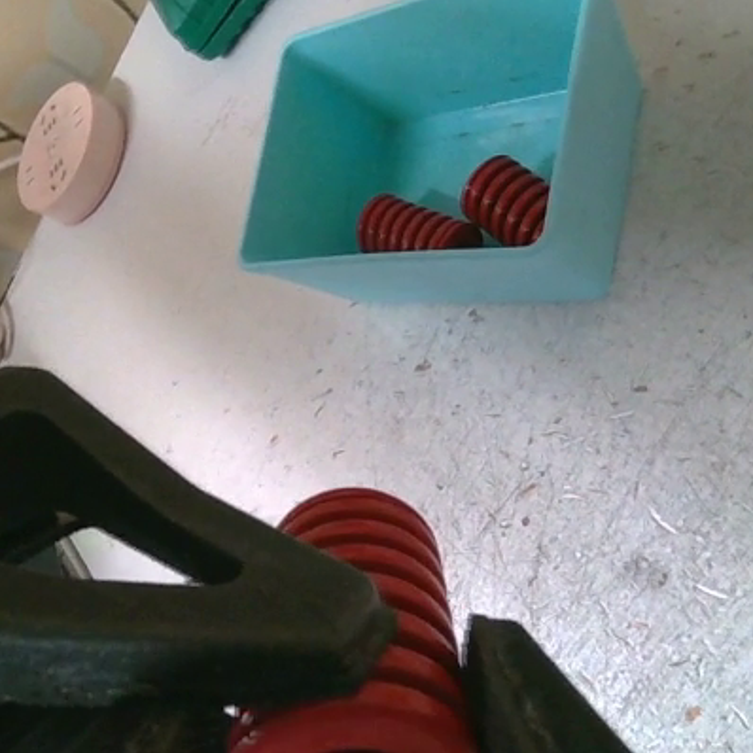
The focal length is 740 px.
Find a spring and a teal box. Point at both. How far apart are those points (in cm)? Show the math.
Spring: at (504, 199), depth ≈ 28.1 cm
Teal box: at (507, 61), depth ≈ 29.8 cm
Difference in the image plane ≈ 6.2 cm
Depth difference = 29.8 - 28.1 = 1.7 cm
Total distance = √(difference in the image plane² + depth difference²) = √(6.2² + 1.7²) = 6.4 cm
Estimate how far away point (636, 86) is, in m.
0.28
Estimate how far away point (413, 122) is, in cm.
35.6
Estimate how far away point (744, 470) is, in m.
0.24
